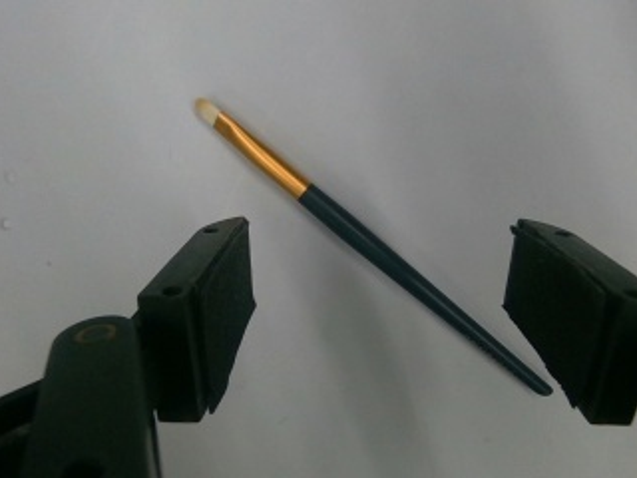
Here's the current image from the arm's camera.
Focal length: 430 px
The camera is separated from the thin brush at 363,241 by 5.4 inches.
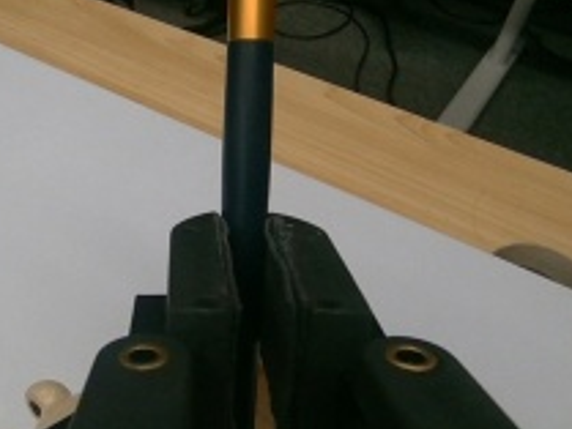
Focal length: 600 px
The camera is separated from the spot at 299,159 by 13.2 inches.
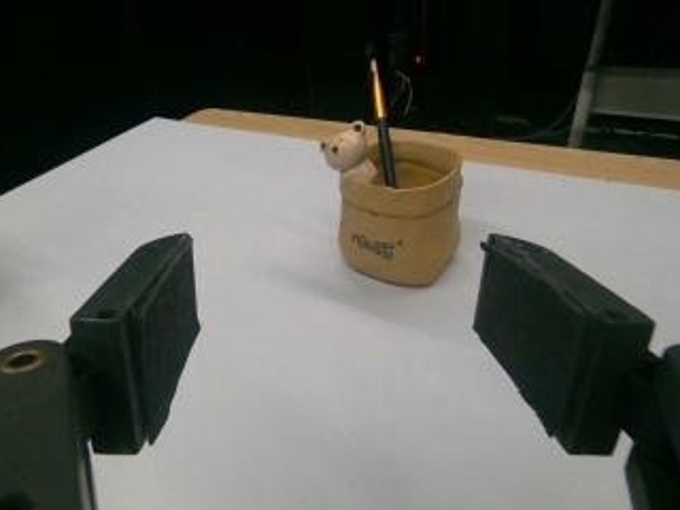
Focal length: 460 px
The camera is separated from the squat tan pot at 400,217 by 11.2 inches.
